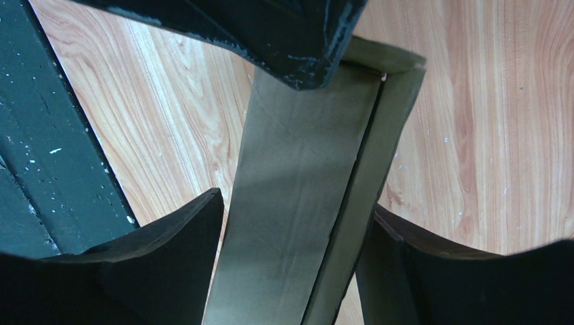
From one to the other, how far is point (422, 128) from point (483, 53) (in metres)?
0.066

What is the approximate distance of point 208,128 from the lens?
21.0cm

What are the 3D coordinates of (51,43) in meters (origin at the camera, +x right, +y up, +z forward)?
(-0.151, 0.076, 0.186)

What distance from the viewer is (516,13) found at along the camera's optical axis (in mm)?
198

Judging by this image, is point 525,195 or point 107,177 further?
point 525,195

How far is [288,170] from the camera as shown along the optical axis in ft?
0.367

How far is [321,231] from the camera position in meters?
0.113

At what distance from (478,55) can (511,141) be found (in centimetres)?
7.6

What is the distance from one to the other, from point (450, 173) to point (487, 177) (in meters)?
0.033

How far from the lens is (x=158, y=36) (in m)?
0.189

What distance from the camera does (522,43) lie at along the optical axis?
8.06 inches

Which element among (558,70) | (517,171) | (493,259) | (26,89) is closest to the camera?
(493,259)

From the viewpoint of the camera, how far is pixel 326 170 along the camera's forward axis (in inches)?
4.22

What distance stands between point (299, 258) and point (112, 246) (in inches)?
2.69

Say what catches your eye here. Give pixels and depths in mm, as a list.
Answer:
- box [298, 135]: 108 mm

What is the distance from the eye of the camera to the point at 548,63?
0.210m

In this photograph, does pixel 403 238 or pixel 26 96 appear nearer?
pixel 403 238

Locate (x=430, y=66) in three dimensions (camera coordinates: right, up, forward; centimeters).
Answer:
(10.5, 6.8, 20.6)
